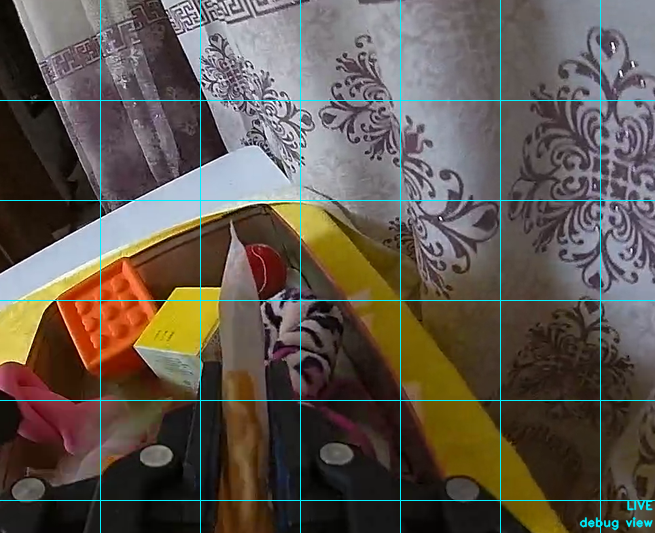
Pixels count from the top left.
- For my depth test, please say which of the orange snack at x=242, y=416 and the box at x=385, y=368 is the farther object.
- the box
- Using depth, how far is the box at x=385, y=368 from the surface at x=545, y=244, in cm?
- around 13.6 centimeters
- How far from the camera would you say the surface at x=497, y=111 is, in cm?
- around 14.9 centimeters
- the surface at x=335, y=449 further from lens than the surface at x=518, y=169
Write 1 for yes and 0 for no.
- 0
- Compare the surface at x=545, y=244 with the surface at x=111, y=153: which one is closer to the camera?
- the surface at x=545, y=244
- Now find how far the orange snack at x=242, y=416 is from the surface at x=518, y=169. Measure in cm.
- around 15.5 centimeters
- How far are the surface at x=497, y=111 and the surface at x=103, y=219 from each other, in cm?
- around 54.8 centimeters
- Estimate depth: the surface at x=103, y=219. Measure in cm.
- around 53.5 centimeters
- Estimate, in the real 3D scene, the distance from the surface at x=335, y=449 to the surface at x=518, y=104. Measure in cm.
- around 15.3 centimeters
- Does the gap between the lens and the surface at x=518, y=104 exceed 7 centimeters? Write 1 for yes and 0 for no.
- 1
